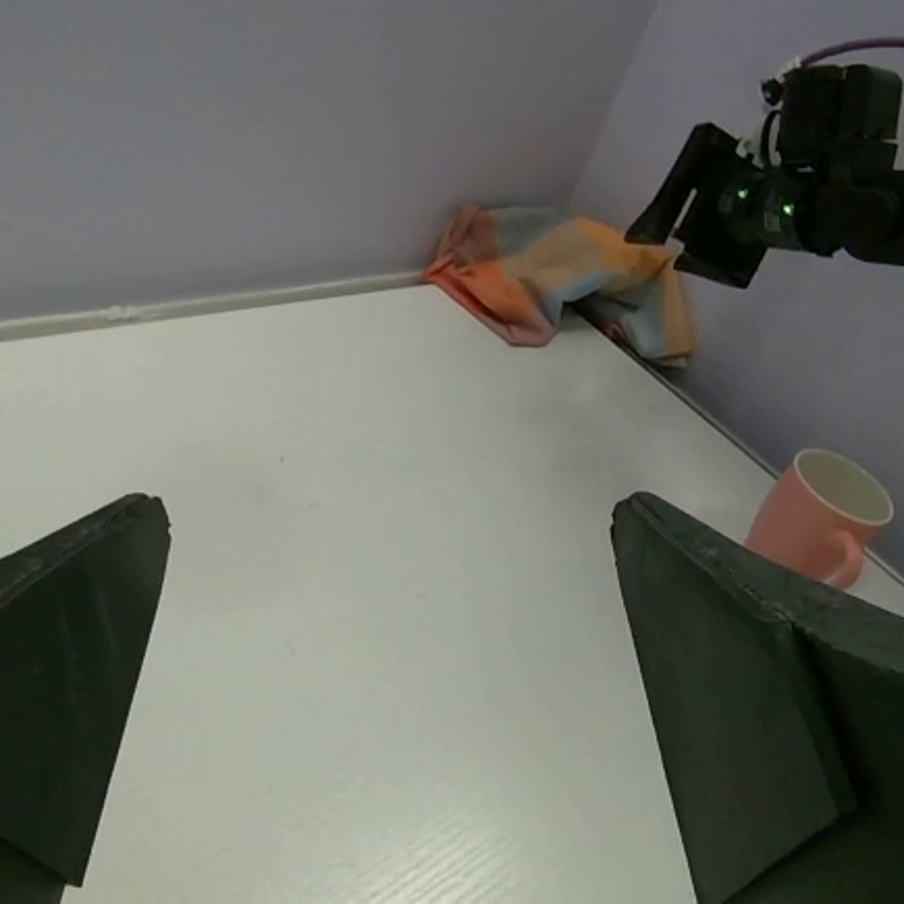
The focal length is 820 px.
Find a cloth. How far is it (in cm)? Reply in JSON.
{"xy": [510, 264], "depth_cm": 93.5}
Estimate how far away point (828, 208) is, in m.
0.52
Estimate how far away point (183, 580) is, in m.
0.51
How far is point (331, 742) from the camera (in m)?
0.46
